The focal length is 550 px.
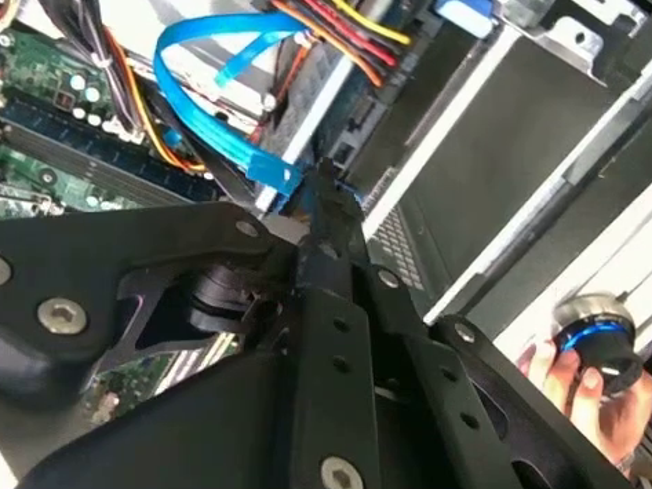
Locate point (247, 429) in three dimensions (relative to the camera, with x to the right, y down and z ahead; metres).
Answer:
(-0.010, 0.024, 0.072)

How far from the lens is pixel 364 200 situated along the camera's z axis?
20.6 cm

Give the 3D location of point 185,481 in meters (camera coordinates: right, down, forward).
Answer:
(-0.016, 0.027, 0.061)

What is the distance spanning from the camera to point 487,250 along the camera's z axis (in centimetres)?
20.4

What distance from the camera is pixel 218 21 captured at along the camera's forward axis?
0.20 meters

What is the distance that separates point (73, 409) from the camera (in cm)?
7.0

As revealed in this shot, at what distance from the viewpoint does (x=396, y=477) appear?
0.255ft

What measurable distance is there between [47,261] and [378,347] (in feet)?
0.21

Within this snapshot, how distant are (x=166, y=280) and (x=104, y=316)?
22mm

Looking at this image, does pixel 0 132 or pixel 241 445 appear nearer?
pixel 241 445

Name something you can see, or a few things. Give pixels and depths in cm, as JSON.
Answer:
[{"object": "blue-rimmed knob", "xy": [596, 335], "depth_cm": 42.6}]

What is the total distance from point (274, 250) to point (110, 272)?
4.1cm

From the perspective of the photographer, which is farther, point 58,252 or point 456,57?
point 456,57

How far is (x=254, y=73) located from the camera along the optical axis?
0.32 metres

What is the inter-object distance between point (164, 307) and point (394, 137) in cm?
11.5

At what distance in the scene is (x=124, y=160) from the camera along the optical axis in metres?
0.31

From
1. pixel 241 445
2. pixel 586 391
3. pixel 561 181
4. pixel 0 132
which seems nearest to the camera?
pixel 241 445

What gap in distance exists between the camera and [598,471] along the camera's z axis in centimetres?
9.6
